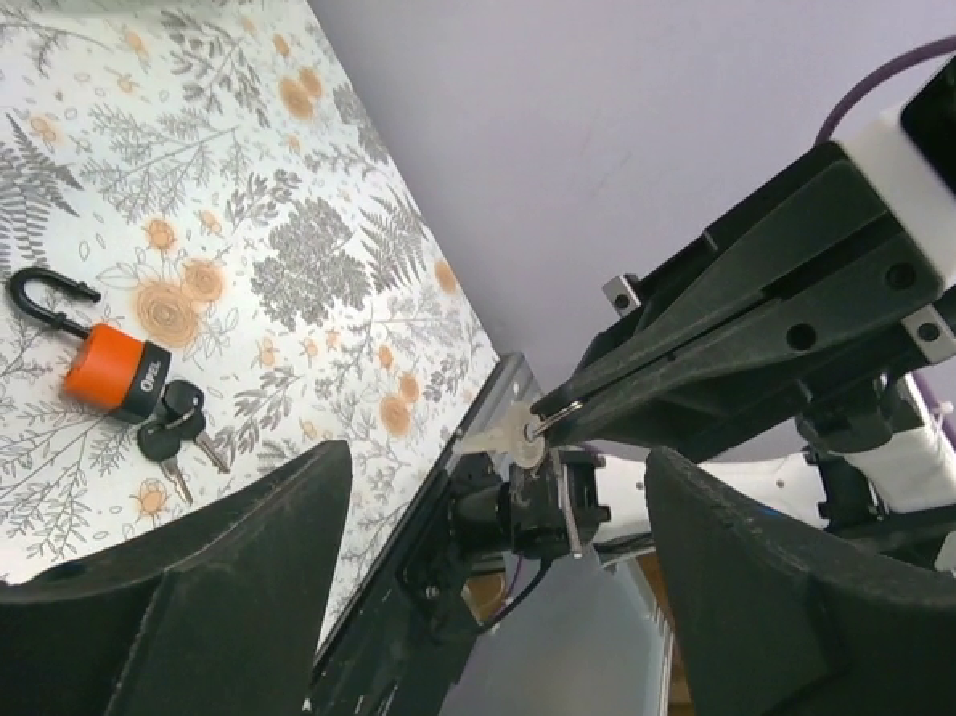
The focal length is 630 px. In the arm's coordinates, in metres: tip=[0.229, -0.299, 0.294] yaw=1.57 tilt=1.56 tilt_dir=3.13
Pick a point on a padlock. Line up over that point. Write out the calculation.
Padlock: at (116, 376)
Going straight down, the gripper lands: left of the picture
Gap right in the picture: about 0.003 m
Gap up in the picture: about 0.130 m
Picture right, in the arm's axes = (cos(yaw), sin(yaw)) = (cos(1.57), sin(1.57)) = (0.001, 1.000)
Picture up, in the arm's axes = (-sin(yaw), cos(yaw)) = (-1.000, 0.001)
Move = gap right * picture right + gap up * picture up = 0.003 * (0.001, 1.000) + 0.130 * (-1.000, 0.001) = (-0.130, 0.003) m
New position = tip + move = (0.229, -0.299) + (-0.130, 0.003) = (0.099, -0.296) m
Length of the move = sqrt((-0.130)^2 + 0.003^2) = 0.130 m
Lined up before the move (within 0.02 m)? 0.130 >= 0.02, so no
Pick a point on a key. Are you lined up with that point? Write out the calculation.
Key: at (158, 442)
Going straight down, the gripper lands: left of the picture
Gap right in the picture: about 0.045 m
Gap up in the picture: about 0.118 m
Picture right, in the arm's axes = (cos(yaw), sin(yaw)) = (cos(1.57), sin(1.57)) = (0.001, 1.000)
Picture up, in the arm's axes = (-sin(yaw), cos(yaw)) = (-1.000, 0.001)
Move = gap right * picture right + gap up * picture up = 0.045 * (0.001, 1.000) + 0.118 * (-1.000, 0.001) = (-0.118, 0.045) m
New position = tip + move = (0.229, -0.299) + (-0.118, 0.045) = (0.111, -0.254) m
Length of the move = sqrt((-0.118)^2 + 0.045^2) = 0.126 m
Lined up (within 0.02 m)? 0.126 >= 0.02, so no
